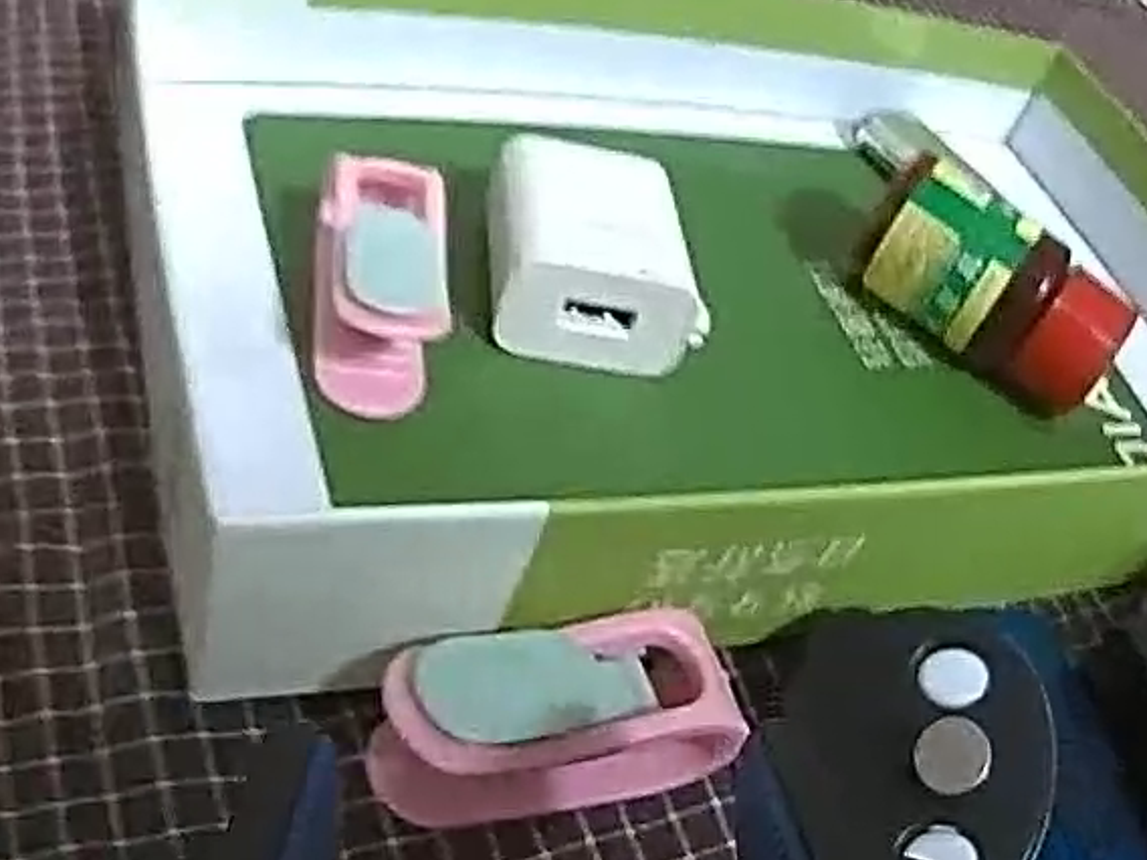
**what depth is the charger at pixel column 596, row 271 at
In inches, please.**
Somewhere near 7.8 inches.

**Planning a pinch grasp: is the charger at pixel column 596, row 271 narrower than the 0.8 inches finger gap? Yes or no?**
No

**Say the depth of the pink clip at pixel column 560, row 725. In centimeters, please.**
Looks like 14.3 centimeters.

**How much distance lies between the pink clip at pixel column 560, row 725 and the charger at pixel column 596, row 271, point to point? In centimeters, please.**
Close to 8.2 centimeters.

